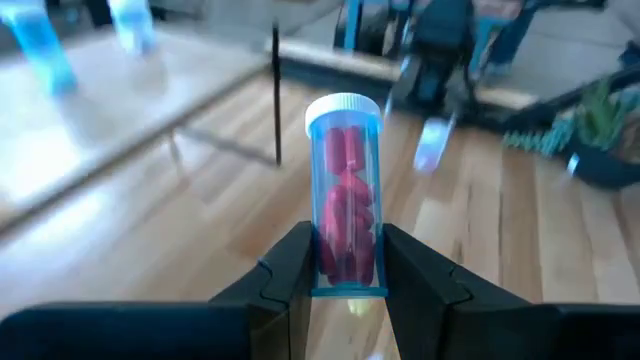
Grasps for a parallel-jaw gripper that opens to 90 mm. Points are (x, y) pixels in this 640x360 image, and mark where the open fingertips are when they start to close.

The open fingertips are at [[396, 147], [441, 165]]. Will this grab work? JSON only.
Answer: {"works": false, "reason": "misses"}

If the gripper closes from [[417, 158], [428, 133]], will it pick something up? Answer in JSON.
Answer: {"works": true}

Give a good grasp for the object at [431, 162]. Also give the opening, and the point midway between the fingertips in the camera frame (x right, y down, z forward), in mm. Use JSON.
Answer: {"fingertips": [[407, 145], [453, 146]], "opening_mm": 63, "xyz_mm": [144, -49, 431]}

